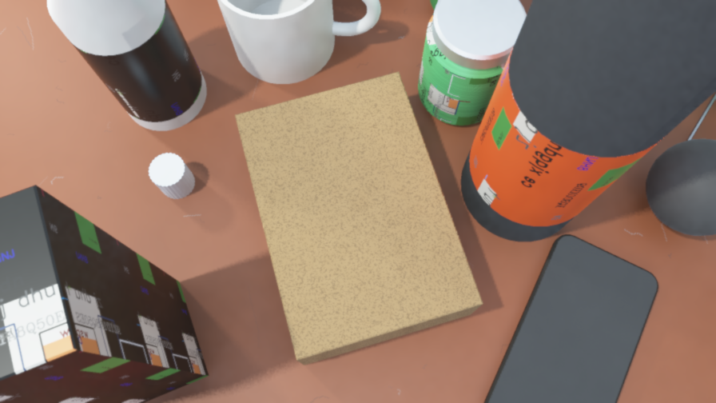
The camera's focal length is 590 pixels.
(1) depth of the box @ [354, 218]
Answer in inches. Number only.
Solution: 15.2
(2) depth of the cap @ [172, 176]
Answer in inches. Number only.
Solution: 16.5
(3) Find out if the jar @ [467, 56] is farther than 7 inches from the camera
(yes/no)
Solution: Yes
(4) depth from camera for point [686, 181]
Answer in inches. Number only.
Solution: 15.1
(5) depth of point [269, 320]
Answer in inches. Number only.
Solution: 16.3
